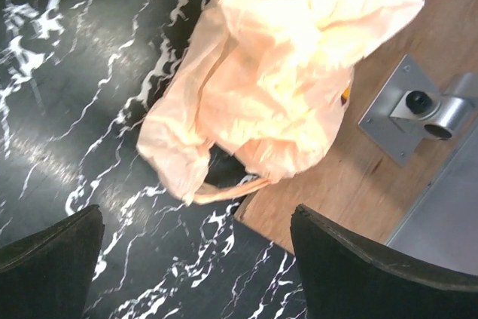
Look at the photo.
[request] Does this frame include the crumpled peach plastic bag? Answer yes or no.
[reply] Yes.
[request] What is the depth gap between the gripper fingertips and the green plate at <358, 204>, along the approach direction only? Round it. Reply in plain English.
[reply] I can't see the green plate here.
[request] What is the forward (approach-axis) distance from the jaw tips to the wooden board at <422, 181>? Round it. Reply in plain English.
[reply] About 0.19 metres.
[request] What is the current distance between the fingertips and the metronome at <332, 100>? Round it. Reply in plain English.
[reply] No metronome in view, so I can't say.
